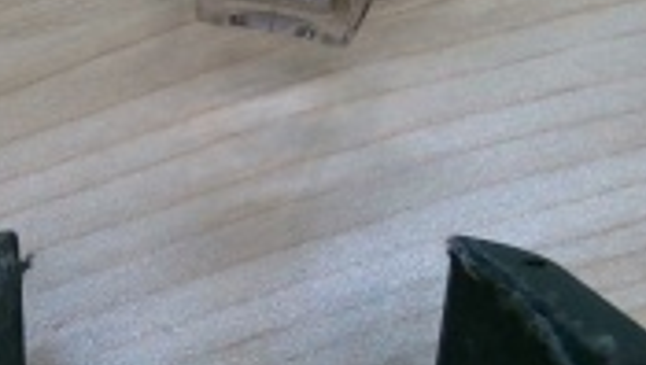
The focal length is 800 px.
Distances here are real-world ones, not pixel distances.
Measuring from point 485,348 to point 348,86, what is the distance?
64 millimetres

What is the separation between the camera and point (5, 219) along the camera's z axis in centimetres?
11.3

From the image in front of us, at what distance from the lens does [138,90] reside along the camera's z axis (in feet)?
0.432

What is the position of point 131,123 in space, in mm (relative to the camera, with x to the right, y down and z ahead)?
(-31, -10, 127)

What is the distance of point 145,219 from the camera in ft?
0.385

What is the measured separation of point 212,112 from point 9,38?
1.52 inches

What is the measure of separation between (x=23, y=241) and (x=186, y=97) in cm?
3.7

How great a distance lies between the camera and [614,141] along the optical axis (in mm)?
142

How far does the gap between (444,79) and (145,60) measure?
51mm

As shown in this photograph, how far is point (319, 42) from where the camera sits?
14.4 centimetres

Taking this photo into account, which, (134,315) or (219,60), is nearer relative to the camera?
(134,315)

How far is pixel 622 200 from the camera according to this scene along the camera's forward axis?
13.5 centimetres

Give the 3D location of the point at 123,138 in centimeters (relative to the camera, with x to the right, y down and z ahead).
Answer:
(-3.2, -0.7, 12.5)

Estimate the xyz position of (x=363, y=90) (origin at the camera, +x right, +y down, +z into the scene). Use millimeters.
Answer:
(6, -15, 140)

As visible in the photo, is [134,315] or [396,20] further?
[396,20]

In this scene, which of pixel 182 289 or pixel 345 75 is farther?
pixel 345 75

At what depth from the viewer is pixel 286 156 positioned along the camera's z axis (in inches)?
5.07

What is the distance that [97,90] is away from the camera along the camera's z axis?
130mm

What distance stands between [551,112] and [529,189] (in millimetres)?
17

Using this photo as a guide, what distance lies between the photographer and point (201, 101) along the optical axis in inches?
5.22

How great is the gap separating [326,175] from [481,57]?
0.039m
